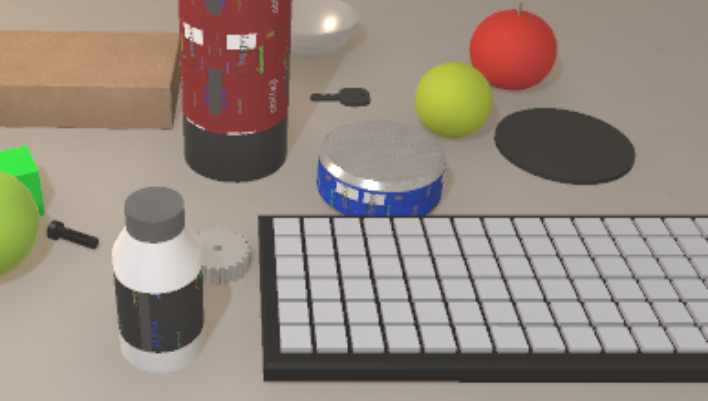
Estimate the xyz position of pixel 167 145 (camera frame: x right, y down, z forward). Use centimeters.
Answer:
(-14.0, -4.1, 64.8)

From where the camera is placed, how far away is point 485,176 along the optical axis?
646mm

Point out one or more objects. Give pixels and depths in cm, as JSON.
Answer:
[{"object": "coaster", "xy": [564, 147], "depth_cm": 67.8}, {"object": "bowl", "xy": [321, 19], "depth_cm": 81.0}, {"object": "ball", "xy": [452, 99], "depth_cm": 64.7}]

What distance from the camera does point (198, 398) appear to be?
1.513 feet

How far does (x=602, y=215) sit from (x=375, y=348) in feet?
0.656

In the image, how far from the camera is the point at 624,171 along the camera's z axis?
2.158ft

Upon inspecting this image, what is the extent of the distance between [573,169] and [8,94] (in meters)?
0.418

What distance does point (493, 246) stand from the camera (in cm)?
56.0

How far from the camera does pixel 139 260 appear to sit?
0.432 metres

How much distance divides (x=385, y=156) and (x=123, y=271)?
0.716ft

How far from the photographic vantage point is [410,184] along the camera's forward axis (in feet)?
1.881

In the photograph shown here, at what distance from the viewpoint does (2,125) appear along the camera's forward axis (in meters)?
0.651

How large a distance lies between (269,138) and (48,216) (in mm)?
159

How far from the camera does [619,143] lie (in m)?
0.687

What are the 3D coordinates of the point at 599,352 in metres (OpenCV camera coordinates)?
(0.127, 0.079, 0.496)
